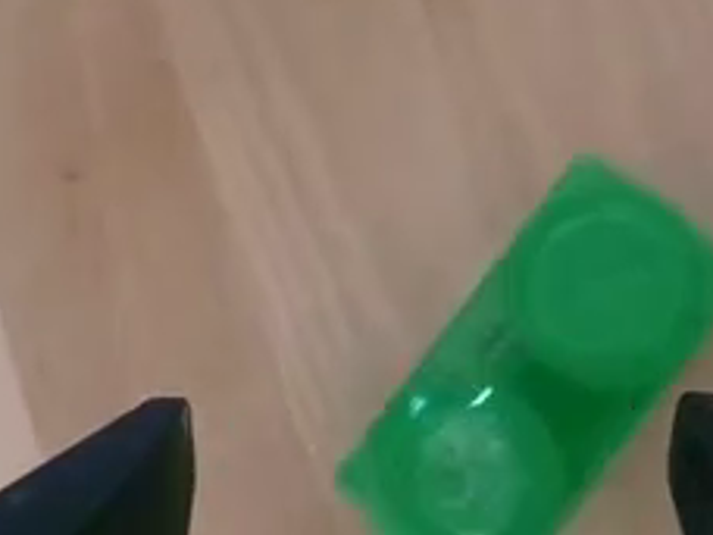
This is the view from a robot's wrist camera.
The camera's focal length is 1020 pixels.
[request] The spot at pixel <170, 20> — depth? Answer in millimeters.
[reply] ~186mm.
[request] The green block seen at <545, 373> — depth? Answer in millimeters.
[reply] ~133mm.
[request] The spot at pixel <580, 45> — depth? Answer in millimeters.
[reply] ~168mm.
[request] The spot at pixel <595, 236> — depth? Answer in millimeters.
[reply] ~129mm.
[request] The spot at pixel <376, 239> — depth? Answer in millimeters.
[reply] ~173mm.
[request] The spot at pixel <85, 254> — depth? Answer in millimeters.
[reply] ~185mm.
